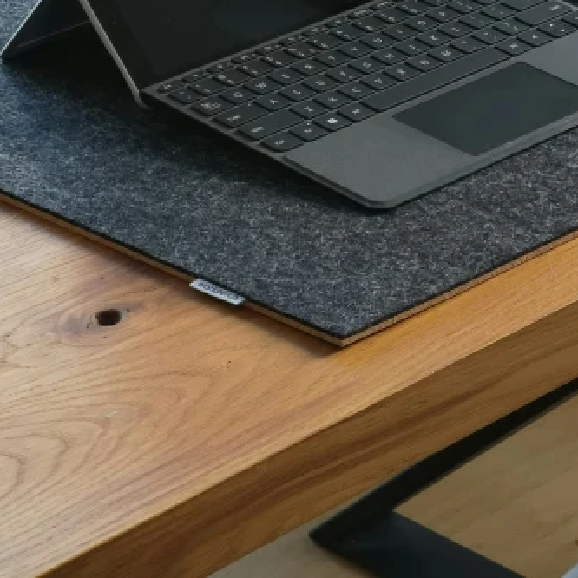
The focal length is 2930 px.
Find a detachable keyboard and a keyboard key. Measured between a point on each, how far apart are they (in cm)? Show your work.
Detachable keyboard: at (370, 58), depth: about 153.9 cm
Keyboard key: at (433, 80), depth: about 151.8 cm
Gap across the image: about 3.4 cm
Depth gap = 153.9 - 151.8 = 2.1 cm
Straight-line distance = sqrt(gap across the image^2 + depth gap^2) = sqrt(3.4^2 + 2.1^2) = 4.0 cm
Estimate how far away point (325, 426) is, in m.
1.285
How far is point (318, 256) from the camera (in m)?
1.384
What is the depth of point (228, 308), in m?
1.360
